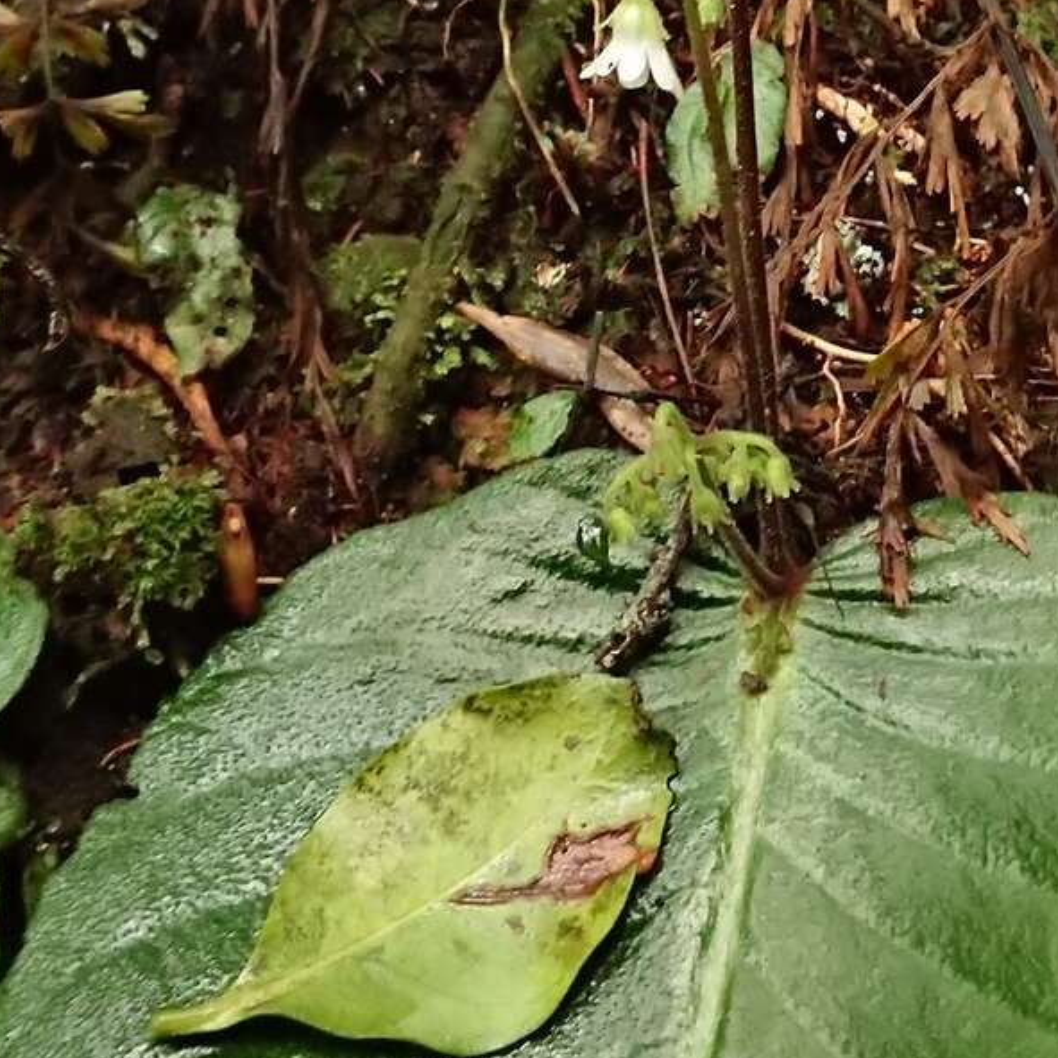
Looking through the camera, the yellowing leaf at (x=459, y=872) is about 34.0 centimeters away.
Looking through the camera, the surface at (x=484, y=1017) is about 33.0 centimeters away.
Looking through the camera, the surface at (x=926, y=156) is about 43.2 centimeters away.
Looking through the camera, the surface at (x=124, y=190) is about 45.3 centimeters away.
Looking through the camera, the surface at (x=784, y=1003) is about 32.9 centimeters away.
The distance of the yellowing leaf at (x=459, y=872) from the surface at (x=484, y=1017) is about 2.0 centimeters.
